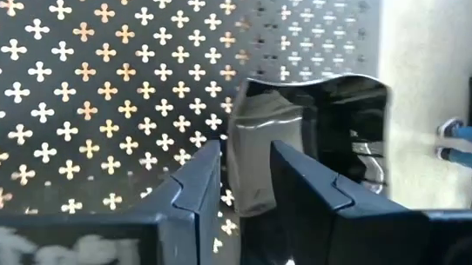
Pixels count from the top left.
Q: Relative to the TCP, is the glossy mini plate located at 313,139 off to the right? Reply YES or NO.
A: YES.
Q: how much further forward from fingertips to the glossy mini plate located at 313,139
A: That'd be 4.4 cm.
